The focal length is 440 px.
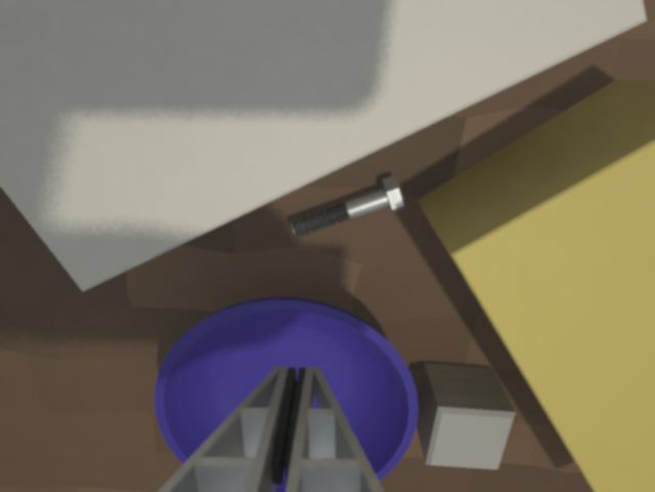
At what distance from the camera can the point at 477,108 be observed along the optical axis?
0.12 metres

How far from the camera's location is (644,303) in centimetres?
9.7

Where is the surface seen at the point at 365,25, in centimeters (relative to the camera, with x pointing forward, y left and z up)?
(7.9, -0.7, 4.0)

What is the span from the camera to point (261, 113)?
0.09 metres

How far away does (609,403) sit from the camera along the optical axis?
10.8 cm

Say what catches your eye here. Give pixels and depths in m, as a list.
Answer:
- bolt (352, 208): 0.127 m
- block (571, 273): 0.095 m
- cube (463, 416): 0.134 m
- box (238, 101): 0.085 m
- bowl (291, 339): 0.148 m

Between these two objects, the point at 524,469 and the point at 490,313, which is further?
the point at 524,469

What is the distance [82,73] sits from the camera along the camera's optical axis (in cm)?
8.3

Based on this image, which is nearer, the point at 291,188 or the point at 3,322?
the point at 291,188

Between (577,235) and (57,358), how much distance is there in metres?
0.17

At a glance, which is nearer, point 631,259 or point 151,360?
point 631,259

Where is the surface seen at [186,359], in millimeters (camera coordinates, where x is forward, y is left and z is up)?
(139, 45, -36)

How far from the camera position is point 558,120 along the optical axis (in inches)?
4.71

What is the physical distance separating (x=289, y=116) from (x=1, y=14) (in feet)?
0.18

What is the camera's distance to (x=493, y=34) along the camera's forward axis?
0.08 meters

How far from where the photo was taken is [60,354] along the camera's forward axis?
0.16m

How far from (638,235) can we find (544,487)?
0.444 feet
